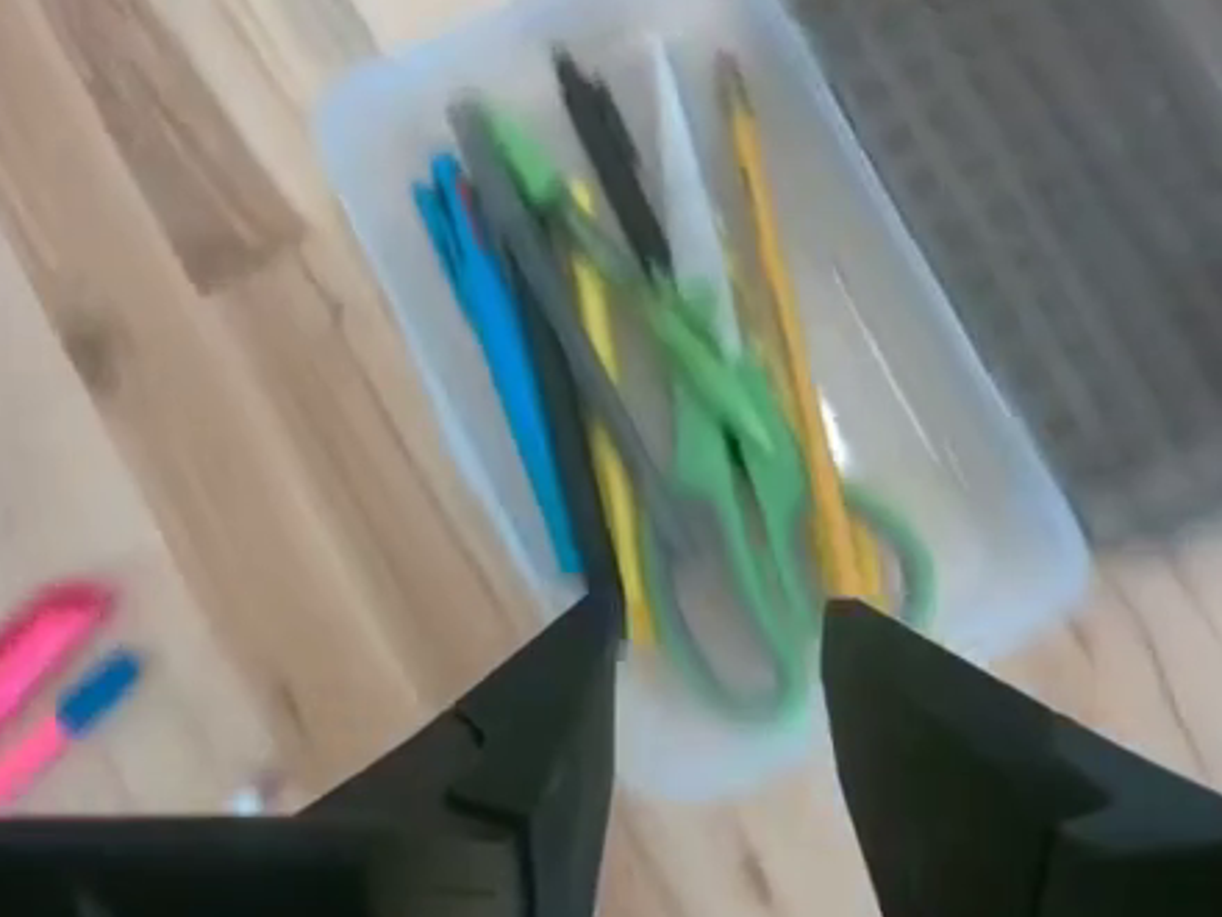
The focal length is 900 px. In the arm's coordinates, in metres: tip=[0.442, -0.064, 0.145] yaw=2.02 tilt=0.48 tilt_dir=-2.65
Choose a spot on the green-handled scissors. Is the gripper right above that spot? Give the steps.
Green-handled scissors: pixel (726, 459)
Going straight down, the gripper lands at: (683, 607)
Offset right in the picture ~ 0.012 m
Offset up in the picture ~ 0.041 m
Picture right, in the arm's axes = (cos(yaw), sin(yaw)) = (cos(2.02), sin(2.02)) = (-0.434, 0.901)
Picture up, in the arm's axes = (-sin(yaw), cos(yaw)) = (-0.901, -0.434)
Move = offset right * picture right + offset up * picture up = 0.012 * (-0.434, 0.901) + 0.041 * (-0.901, -0.434) = (-0.042, -0.007) m
Target = tip + move = (0.442, -0.064) + (-0.042, -0.007) = (0.400, -0.071) m
Length of the move = sqrt((-0.042)**2 + (-0.007)**2) = 0.043 m
Lined up (within 0.02 m)? 0.043 >= 0.02, so no
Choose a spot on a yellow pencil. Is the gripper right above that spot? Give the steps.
Yellow pencil: pixel (779, 304)
Going straight down, the gripper lands at: (683, 607)
Offset right in the picture ~ 0.028 m
Offset up in the picture ~ 0.089 m
Picture right, in the arm's axes = (cos(yaw), sin(yaw)) = (cos(2.02), sin(2.02)) = (-0.434, 0.901)
Picture up, in the arm's axes = (-sin(yaw), cos(yaw)) = (-0.901, -0.434)
Move = offset right * picture right + offset up * picture up = 0.028 * (-0.434, 0.901) + 0.089 * (-0.901, -0.434) = (-0.092, -0.013) m
Target = tip + move = (0.442, -0.064) + (-0.092, -0.013) = (0.350, -0.077) m
Length of the move = sqrt((-0.092)**2 + (-0.013)**2) = 0.093 m
Lined up (within 0.02 m)? 0.093 >= 0.02, so no
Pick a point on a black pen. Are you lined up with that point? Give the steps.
Black pen: pixel (601, 145)
Going straight down, the gripper lands at: (683, 607)
Offset right in the picture ~ -0.024 m
Offset up in the picture ~ 0.137 m
Picture right, in the arm's axes = (cos(yaw), sin(yaw)) = (cos(2.02), sin(2.02)) = (-0.434, 0.901)
Picture up, in the arm's axes = (-sin(yaw), cos(yaw)) = (-0.901, -0.434)
Move = offset right * picture right + offset up * picture up = -0.024 * (-0.434, 0.901) + 0.137 * (-0.901, -0.434) = (-0.113, -0.081) m
Target = tip + move = (0.442, -0.064) + (-0.113, -0.081) = (0.329, -0.145) m
Length of the move = sqrt((-0.113)**2 + (-0.081)**2) = 0.139 m
Lined up (within 0.02 m)? 0.139 >= 0.02, so no
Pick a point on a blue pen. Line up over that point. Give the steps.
Blue pen: pixel (495, 345)
Going straight down, the gripper lands at: (683, 607)
Offset right in the picture ~ -0.053 m
Offset up in the picture ~ 0.073 m
Picture right, in the arm's axes = (cos(yaw), sin(yaw)) = (cos(2.02), sin(2.02)) = (-0.434, 0.901)
Picture up, in the arm's axes = (-sin(yaw), cos(yaw)) = (-0.901, -0.434)
Move = offset right * picture right + offset up * picture up = -0.053 * (-0.434, 0.901) + 0.073 * (-0.901, -0.434) = (-0.043, -0.079) m
Target = tip + move = (0.442, -0.064) + (-0.043, -0.079) = (0.399, -0.143) m
Length of the move = sqrt((-0.043)**2 + (-0.079)**2) = 0.090 m
Already lined up (within 0.02 m)? 0.090 >= 0.02, so no
